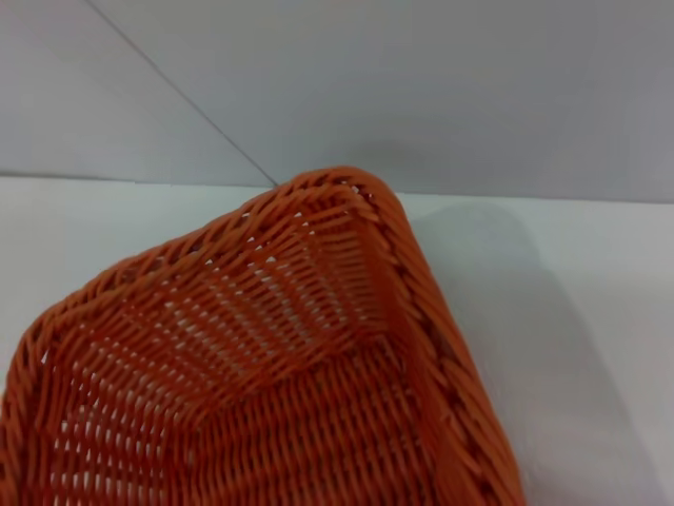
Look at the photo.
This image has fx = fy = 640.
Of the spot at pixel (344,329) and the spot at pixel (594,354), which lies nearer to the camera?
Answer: The spot at pixel (594,354).
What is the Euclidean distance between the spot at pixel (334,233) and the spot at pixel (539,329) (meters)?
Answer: 0.116 metres.
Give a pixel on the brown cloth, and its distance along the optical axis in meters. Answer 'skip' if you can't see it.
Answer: skip
